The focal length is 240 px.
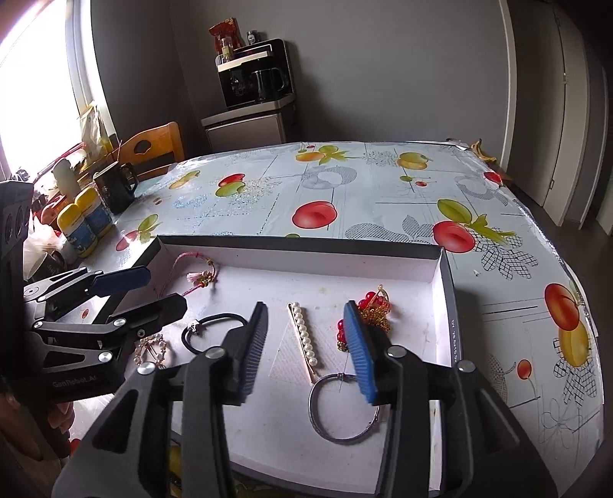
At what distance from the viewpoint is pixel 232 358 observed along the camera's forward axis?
0.075 m

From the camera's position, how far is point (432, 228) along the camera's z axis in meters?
0.234

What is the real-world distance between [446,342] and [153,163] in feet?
2.955

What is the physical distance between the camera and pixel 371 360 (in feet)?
0.241

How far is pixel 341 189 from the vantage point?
12.64 inches

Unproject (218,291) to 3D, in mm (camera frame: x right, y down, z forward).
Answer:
(-81, 38, 213)

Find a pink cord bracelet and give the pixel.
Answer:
(199, 276)

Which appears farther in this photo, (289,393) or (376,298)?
(376,298)

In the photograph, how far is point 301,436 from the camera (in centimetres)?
11.2

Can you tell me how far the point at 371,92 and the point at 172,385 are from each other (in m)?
1.354

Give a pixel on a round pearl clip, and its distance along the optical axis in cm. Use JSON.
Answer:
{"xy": [151, 351], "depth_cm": 16.9}

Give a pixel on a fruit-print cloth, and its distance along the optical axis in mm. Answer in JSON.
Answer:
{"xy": [383, 192], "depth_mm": 302}

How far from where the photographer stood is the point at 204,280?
225 millimetres

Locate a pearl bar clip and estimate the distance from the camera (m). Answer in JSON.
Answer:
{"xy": [305, 337], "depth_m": 0.161}

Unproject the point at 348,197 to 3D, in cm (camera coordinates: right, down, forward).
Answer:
(6.0, -7.1, 30.3)

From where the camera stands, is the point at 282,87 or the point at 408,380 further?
the point at 282,87

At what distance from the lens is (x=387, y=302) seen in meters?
0.166

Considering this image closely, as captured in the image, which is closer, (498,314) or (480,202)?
(498,314)

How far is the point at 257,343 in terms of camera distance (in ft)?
0.297

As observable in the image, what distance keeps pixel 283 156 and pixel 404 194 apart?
0.275 m

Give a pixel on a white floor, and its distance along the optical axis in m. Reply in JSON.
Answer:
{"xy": [422, 345], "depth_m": 0.143}

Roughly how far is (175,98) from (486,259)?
1596 millimetres

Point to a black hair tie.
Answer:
(215, 326)
